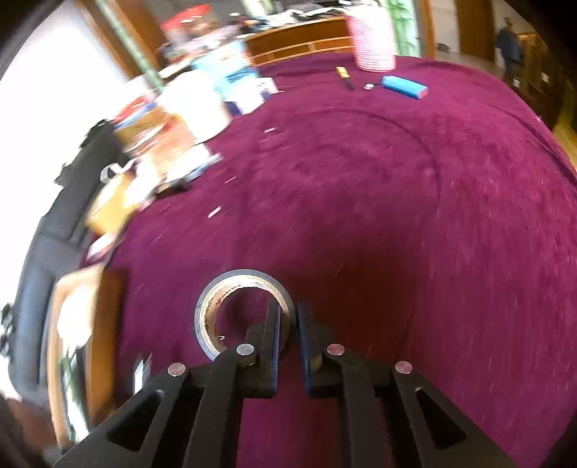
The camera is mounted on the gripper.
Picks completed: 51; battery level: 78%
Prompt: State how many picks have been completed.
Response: 51 picks

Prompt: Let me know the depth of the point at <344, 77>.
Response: 30.4 centimetres

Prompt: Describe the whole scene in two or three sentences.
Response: A dark gripper reaches in from the bottom of the view over a purple tabletop, with a white and dark ring at its fingers. Various items are crowded along the left side and far edge of the table, including a small blue object and a pale pink cylindrical one. Much of the left side is blurry.

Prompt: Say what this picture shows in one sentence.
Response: It shows a robot gripper at a ring-shaped object above a purple table with assorted items around its edges.

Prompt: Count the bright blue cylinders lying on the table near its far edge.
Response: There is one bright blue cylinder.

